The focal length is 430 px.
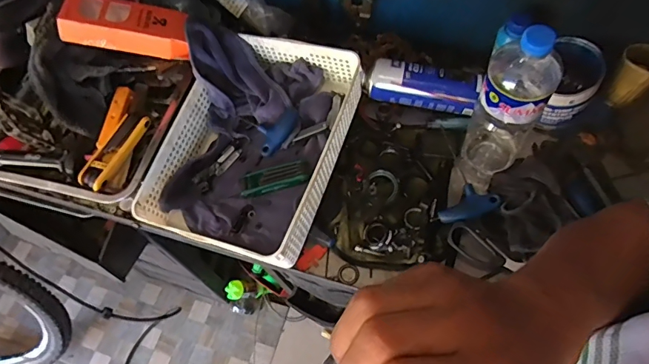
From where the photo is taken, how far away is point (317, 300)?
0.854m

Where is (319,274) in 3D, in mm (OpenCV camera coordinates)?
(-7, 135, 630)

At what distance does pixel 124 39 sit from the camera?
61.5 centimetres

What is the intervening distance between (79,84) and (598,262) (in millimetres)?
688

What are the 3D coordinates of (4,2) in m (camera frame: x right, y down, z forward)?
(-0.547, -0.308, 0.740)

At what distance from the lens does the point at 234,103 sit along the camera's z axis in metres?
0.711

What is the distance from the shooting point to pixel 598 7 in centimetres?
54.9

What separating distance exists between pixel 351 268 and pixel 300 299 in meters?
0.274

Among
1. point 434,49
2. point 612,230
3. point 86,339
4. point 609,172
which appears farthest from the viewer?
point 86,339

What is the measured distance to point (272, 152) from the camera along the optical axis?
661 millimetres

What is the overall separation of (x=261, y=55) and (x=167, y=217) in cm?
30.3

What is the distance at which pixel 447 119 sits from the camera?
0.686 metres

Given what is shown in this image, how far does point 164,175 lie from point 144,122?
8.6cm

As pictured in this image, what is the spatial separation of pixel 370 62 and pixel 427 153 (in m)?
0.195

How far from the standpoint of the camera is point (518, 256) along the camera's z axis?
571 millimetres

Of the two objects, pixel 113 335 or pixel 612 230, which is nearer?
pixel 612 230

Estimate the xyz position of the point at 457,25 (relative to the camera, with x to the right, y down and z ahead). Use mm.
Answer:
(203, -239, 660)

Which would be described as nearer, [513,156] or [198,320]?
[513,156]

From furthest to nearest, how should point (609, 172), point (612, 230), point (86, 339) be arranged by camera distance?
1. point (86, 339)
2. point (609, 172)
3. point (612, 230)

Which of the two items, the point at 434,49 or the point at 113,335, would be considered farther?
the point at 113,335

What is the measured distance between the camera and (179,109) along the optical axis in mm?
665

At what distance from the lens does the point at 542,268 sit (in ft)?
0.909

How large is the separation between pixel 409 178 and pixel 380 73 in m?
0.170
